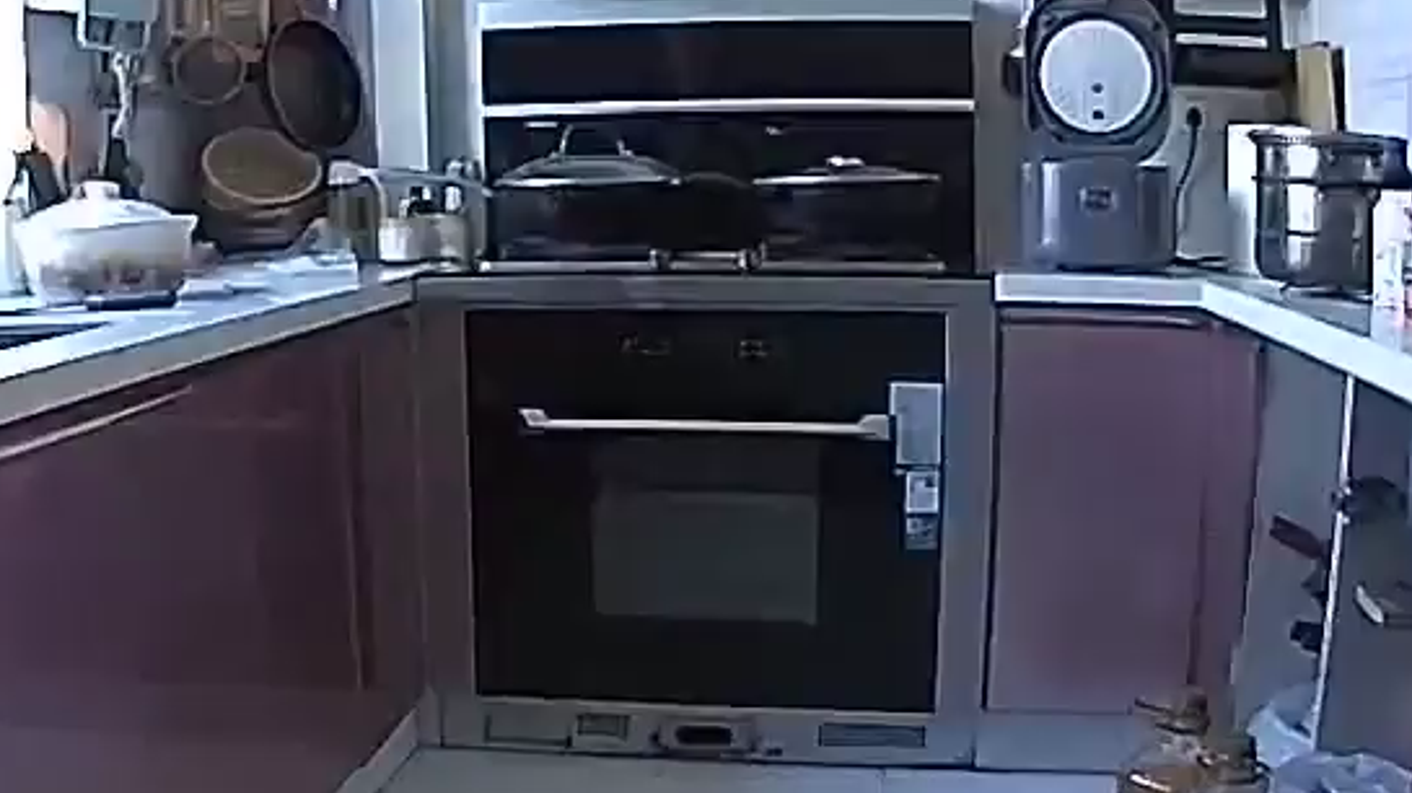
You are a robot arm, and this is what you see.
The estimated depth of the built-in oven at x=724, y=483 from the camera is 8.2 feet.
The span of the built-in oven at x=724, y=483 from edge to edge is 2.7 feet.
